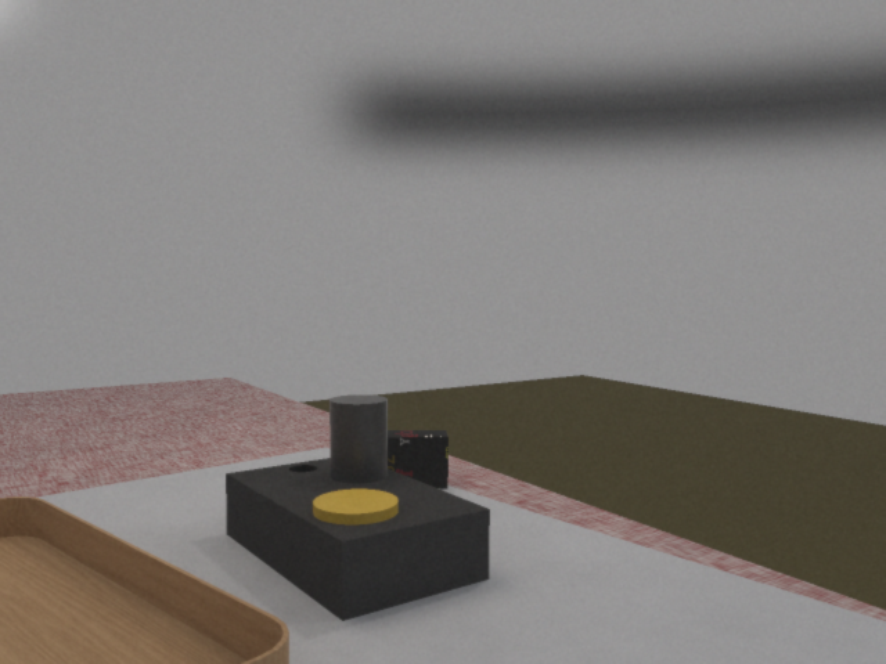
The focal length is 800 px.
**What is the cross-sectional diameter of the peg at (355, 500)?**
roughly 5.1 cm

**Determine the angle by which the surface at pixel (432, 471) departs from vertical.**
roughly 0°

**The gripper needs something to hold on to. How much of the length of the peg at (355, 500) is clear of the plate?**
roughly 0.6 cm

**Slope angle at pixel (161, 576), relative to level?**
roughly 90°

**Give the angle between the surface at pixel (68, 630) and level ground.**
roughly 0°

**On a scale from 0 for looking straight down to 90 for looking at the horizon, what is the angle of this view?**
roughly 85°

